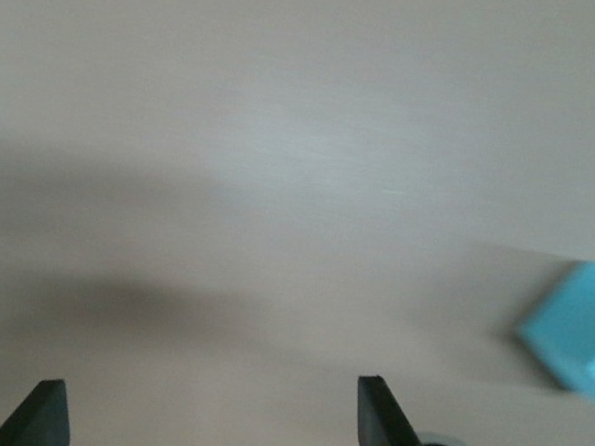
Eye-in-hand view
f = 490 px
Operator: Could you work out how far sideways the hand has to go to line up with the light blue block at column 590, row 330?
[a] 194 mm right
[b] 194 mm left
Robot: a
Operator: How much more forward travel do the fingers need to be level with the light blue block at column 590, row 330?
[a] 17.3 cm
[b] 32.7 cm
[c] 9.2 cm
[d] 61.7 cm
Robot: c
